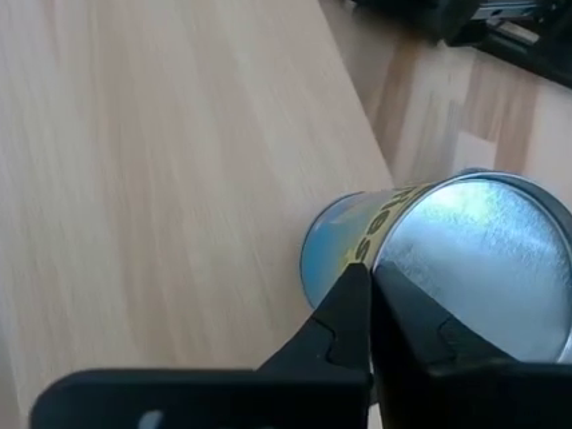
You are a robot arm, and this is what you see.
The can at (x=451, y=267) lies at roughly 12 centimeters from the camera.
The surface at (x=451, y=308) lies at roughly 12 centimeters from the camera.
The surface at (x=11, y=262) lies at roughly 20 centimeters from the camera.
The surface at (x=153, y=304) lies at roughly 20 centimeters from the camera.
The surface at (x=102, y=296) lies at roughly 20 centimeters from the camera.
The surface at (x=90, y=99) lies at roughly 22 centimeters from the camera.
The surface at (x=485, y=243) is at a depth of 13 centimeters.
